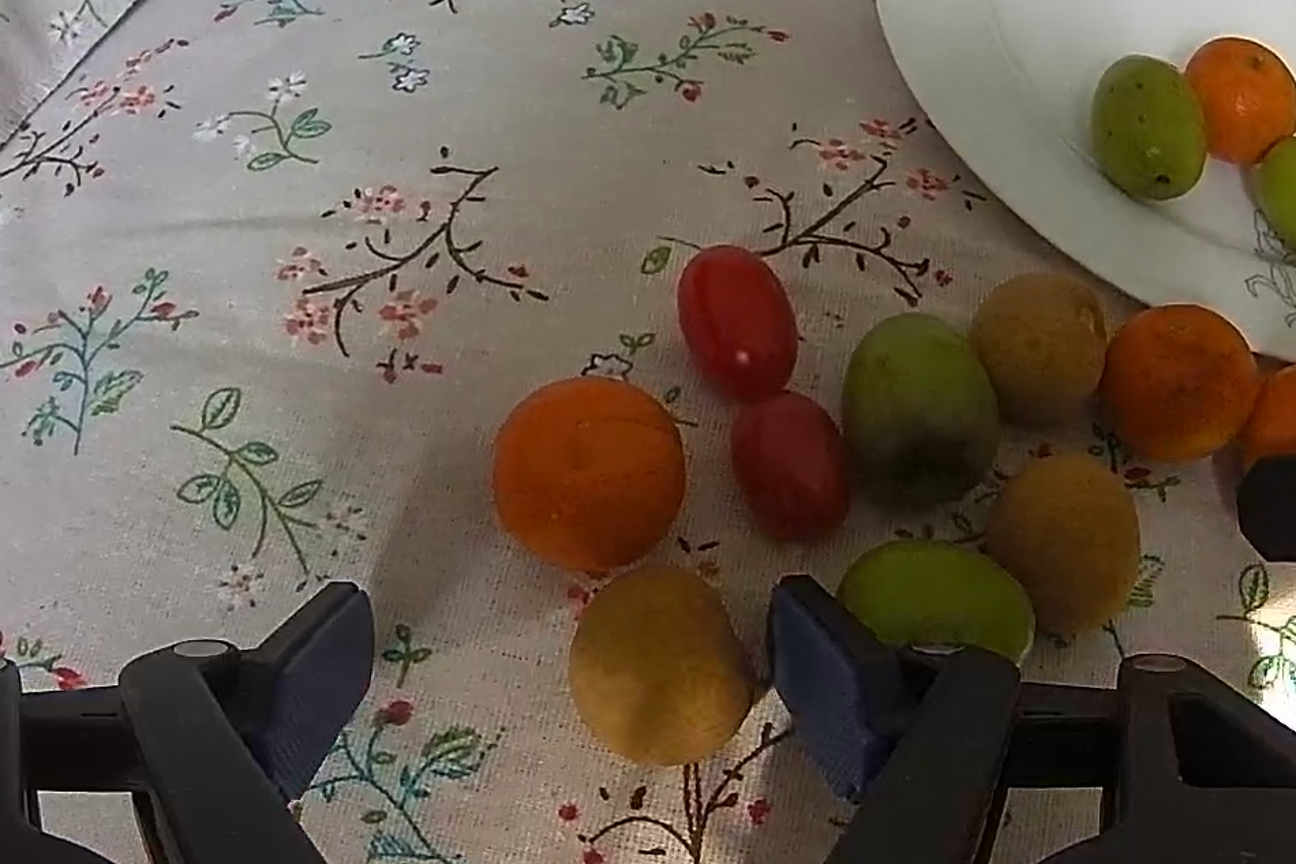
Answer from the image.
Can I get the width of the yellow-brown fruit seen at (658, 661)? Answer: About 2.6 cm.
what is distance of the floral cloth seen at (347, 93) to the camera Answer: About 24.2 cm.
